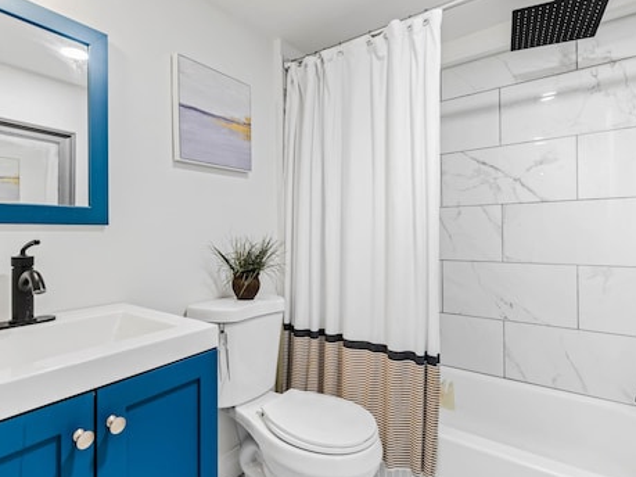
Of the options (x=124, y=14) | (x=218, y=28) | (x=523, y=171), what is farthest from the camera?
(x=523, y=171)

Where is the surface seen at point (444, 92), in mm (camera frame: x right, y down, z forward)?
(745, -880, 2329)

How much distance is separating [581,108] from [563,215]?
0.52 metres

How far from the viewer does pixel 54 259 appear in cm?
116

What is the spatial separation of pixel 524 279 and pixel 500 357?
0.44 meters

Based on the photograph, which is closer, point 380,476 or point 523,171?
point 380,476

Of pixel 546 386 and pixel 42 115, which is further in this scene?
pixel 546 386

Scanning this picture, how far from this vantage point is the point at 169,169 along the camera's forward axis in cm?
152

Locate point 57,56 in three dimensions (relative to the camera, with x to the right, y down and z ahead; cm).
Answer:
(-87, -60, 117)

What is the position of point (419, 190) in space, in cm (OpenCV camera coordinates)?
(42, -20, 164)

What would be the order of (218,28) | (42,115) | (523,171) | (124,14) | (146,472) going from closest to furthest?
(146,472) < (42,115) < (124,14) < (218,28) < (523,171)

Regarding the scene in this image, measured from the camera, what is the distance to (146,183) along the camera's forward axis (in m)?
1.43

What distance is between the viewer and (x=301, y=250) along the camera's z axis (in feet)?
6.39

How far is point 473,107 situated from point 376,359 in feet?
4.99

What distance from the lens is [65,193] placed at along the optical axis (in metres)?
1.18

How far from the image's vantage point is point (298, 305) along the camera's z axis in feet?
6.35

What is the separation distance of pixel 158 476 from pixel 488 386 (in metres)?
1.78

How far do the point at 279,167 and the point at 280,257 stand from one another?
503 millimetres

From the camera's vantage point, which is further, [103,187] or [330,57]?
[330,57]

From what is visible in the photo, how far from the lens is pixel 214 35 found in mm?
1723

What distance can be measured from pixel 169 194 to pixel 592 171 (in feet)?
6.46

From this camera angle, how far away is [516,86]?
6.88 feet

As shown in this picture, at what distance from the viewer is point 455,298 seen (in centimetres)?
229
